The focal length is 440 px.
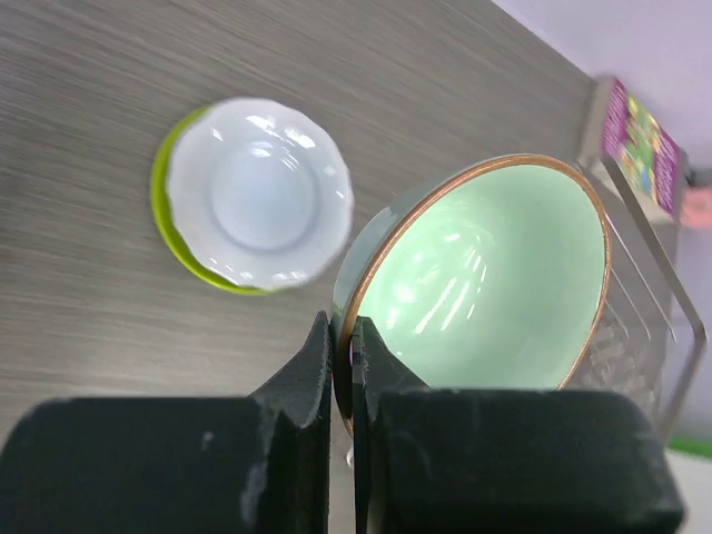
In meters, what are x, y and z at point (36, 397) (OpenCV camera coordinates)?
(-0.212, 0.085, 0.285)

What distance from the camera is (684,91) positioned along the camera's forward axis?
60.1 centimetres

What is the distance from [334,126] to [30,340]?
0.941 ft

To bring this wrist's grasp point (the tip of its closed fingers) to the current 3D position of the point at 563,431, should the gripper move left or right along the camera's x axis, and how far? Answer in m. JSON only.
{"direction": "right", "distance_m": 0.019}

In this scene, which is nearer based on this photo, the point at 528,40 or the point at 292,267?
the point at 292,267

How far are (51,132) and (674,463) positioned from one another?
0.887 meters

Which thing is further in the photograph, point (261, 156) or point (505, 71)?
point (505, 71)

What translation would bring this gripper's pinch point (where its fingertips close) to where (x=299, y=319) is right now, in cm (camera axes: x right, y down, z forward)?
(-4.6, 2.6, 23.1)

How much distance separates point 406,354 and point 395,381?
4.14 inches

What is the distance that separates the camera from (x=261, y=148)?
1.136 feet

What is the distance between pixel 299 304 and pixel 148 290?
12.1 cm

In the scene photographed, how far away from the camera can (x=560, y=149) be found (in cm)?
56.6

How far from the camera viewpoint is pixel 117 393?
309 mm

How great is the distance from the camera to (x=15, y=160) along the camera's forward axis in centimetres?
28.0

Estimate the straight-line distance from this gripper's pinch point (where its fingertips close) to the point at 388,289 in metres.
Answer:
0.040

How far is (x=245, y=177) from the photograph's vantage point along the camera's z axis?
1.120 ft

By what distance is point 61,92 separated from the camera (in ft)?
0.961

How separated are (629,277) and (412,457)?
73.8cm

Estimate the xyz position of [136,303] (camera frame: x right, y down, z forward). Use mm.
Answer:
(-160, 24, 315)

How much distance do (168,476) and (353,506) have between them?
0.429 meters

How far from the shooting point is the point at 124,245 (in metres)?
0.311

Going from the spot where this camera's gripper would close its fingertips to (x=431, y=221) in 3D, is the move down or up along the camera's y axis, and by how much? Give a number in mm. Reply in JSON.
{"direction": "up", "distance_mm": 38}

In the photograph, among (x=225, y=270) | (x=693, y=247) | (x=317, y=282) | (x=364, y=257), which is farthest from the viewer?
(x=693, y=247)

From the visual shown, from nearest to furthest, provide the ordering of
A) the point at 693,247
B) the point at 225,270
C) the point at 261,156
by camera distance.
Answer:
the point at 225,270
the point at 261,156
the point at 693,247

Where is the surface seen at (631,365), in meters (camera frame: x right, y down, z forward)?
(0.415, 0.145, 0.655)

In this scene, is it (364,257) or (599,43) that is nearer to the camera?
(364,257)

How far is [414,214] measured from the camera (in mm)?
129
